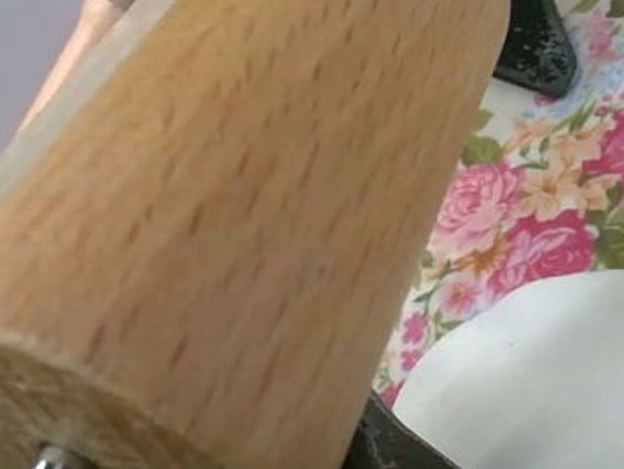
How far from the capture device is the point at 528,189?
22.4cm

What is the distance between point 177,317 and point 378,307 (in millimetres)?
28

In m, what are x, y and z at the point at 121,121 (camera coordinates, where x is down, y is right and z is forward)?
(-0.013, -0.022, 0.086)

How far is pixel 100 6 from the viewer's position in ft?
2.05

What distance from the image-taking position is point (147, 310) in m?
0.07

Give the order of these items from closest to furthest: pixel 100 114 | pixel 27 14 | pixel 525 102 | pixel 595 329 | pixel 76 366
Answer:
pixel 76 366
pixel 100 114
pixel 595 329
pixel 525 102
pixel 27 14

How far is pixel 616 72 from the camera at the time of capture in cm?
23.0

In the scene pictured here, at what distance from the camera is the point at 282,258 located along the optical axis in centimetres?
8.2

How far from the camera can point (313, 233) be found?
0.09 m

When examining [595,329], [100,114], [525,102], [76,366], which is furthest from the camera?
[525,102]

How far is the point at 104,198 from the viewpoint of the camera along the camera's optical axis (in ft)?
0.25

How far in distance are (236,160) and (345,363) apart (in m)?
0.03

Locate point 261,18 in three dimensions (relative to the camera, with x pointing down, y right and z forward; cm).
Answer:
(-2.8, -0.7, 10.0)

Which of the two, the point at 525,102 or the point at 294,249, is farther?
the point at 525,102

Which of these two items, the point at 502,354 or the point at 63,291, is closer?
the point at 63,291

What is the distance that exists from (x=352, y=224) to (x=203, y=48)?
0.03 meters

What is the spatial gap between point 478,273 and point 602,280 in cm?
4.0

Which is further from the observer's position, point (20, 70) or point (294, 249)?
point (20, 70)

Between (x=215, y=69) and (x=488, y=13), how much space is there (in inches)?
2.05

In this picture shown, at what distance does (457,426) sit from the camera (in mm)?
186

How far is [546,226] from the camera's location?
211 mm

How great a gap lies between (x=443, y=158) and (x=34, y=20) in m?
0.62

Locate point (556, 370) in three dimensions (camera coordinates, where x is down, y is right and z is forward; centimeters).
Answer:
(3.2, 5.7, 17.6)
